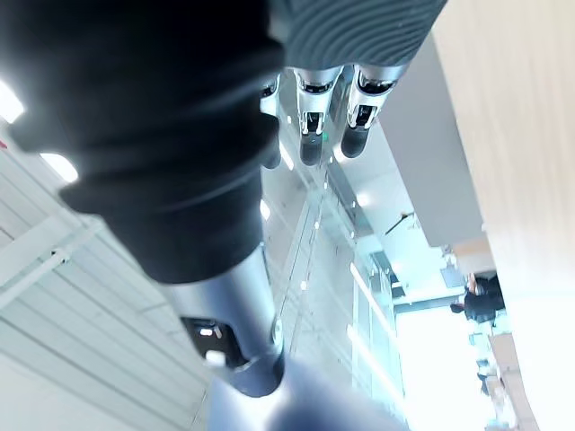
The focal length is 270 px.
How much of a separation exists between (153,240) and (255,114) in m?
0.041

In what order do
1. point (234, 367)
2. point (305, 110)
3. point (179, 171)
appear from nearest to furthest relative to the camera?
1. point (179, 171)
2. point (234, 367)
3. point (305, 110)

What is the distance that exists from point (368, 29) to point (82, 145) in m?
0.071

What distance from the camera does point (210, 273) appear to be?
0.082m

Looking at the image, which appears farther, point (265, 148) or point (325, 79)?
point (325, 79)

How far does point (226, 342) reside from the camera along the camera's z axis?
0.092 metres

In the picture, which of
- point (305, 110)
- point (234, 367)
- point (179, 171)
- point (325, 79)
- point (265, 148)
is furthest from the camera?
point (305, 110)

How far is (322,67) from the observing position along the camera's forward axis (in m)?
0.097

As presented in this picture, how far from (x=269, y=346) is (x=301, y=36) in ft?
0.344

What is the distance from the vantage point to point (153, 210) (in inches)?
1.98

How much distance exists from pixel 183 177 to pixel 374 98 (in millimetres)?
131

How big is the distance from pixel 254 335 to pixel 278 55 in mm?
85

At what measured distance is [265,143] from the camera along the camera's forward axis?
72 millimetres

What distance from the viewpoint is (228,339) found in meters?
0.091

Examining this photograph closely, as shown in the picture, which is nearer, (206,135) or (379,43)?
(206,135)

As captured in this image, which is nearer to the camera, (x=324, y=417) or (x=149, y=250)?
(x=149, y=250)

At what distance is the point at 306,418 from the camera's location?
0.382 feet

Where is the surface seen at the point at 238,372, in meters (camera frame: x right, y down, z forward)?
(-0.015, 0.053, 0.099)

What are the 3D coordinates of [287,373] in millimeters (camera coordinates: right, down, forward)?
(4, 68, 123)

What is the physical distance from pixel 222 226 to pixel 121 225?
24 millimetres

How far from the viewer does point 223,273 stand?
8.3cm

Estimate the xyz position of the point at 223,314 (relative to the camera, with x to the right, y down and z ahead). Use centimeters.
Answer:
(-1.8, 2.8, 8.5)

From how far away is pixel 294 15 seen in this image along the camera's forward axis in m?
0.078
